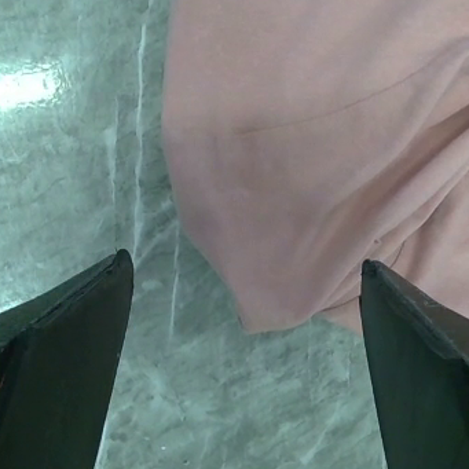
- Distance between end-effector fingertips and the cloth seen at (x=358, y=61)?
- My estimate: 6.0 in.
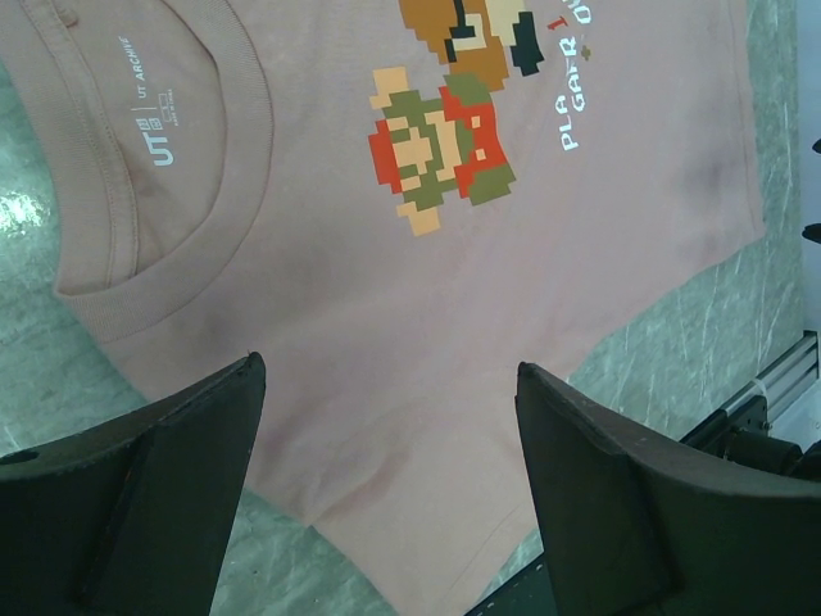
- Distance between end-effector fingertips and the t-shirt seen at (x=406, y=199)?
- My estimate: 6.7 in.
